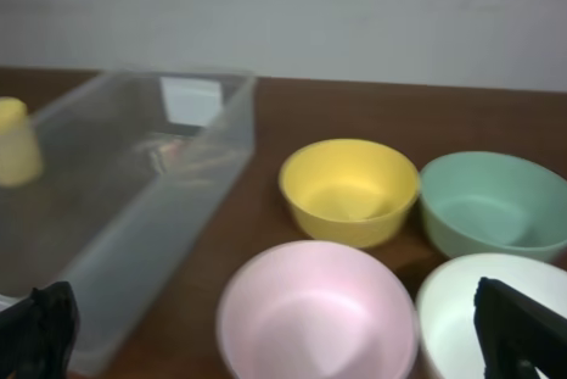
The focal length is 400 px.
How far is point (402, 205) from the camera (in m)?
0.354
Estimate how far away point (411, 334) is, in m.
0.228
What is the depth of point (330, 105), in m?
0.560
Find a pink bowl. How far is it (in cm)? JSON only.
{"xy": [318, 318], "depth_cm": 28.8}
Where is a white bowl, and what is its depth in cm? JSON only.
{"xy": [534, 277], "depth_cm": 26.0}
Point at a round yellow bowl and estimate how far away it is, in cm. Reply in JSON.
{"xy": [348, 178], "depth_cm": 41.0}
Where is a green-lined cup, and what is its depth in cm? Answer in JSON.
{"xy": [503, 207], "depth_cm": 36.5}
